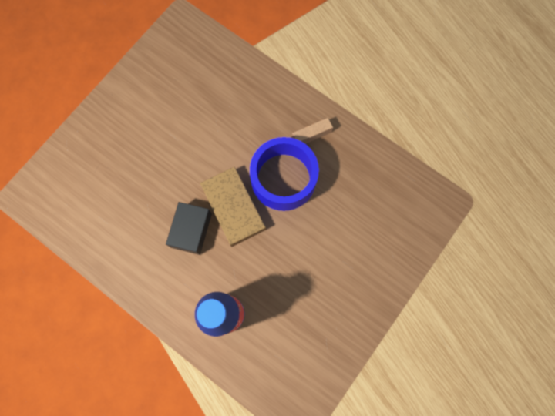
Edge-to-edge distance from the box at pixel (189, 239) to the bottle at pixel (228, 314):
6.4 centimetres
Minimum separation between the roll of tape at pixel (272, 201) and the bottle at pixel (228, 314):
13.5 centimetres
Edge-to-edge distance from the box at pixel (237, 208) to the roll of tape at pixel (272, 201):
1.0 centimetres
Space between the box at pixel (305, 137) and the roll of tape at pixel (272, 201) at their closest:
0.6 centimetres
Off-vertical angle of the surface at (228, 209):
90 degrees
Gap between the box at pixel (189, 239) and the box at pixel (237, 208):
0.4 centimetres
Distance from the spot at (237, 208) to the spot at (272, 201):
5.6 centimetres
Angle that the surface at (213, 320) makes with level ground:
0 degrees
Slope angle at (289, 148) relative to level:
90 degrees
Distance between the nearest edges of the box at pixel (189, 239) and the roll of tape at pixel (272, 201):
6.8 centimetres
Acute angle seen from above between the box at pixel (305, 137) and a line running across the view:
25 degrees
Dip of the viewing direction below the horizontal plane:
77 degrees
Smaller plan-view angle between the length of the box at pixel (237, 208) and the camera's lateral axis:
63 degrees
